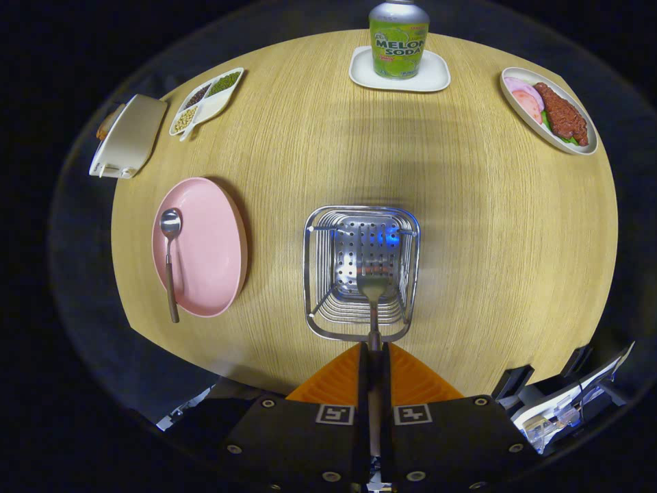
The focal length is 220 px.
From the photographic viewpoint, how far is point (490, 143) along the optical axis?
7.40 inches

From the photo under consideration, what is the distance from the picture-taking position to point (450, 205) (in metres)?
0.211

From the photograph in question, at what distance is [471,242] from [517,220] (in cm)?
7.2

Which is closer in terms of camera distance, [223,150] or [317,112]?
[317,112]

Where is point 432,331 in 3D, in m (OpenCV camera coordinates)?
(0.121, 0.117, 0.229)

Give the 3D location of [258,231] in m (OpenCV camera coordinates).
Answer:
(-0.087, -0.021, 0.268)

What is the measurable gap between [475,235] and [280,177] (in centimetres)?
23.9

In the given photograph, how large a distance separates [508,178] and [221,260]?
37.9 centimetres

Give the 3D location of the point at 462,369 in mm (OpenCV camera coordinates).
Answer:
(175, 198, 224)

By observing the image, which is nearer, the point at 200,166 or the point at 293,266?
the point at 293,266

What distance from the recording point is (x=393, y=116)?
0.215 m

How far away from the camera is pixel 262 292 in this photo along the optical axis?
276mm

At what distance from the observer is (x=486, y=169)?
0.194 meters

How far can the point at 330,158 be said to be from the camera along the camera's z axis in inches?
9.40

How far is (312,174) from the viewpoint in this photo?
245mm

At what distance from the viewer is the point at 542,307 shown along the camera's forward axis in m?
0.186

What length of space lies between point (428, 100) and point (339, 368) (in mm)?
320

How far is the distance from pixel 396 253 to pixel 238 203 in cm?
20.8

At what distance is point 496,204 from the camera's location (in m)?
0.196

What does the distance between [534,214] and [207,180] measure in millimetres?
406

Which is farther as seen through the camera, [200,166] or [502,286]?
[200,166]
